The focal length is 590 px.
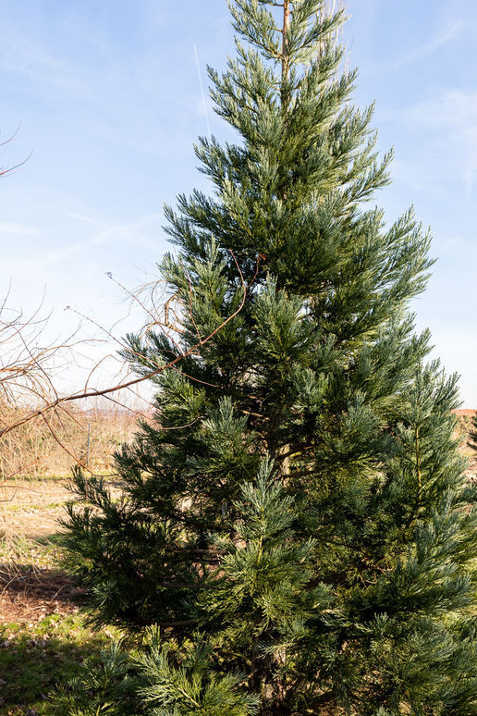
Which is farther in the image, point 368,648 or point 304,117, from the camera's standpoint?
point 304,117

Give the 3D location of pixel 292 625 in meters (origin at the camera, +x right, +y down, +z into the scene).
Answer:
(0.37, 1.79, 4.08)

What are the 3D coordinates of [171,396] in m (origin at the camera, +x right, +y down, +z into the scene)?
(-0.50, 0.28, 4.57)

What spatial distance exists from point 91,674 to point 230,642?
1015mm

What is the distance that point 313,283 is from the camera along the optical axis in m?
4.92

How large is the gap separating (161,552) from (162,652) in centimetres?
86

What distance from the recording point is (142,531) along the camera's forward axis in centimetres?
499

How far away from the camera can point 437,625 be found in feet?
13.7

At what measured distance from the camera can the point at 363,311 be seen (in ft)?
16.1

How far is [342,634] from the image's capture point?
443cm

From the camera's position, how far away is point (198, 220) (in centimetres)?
526

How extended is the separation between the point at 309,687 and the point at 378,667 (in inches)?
40.1

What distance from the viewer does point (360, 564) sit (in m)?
4.74

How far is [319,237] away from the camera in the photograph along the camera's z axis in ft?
15.2

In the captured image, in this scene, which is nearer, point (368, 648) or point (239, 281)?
point (368, 648)

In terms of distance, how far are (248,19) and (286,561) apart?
489 cm

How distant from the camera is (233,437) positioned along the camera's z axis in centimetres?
436

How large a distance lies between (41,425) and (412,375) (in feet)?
11.0

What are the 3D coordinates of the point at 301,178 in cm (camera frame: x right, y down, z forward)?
(56, -159, 511)

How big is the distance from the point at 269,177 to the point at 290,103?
3.60 feet

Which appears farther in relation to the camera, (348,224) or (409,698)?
(348,224)
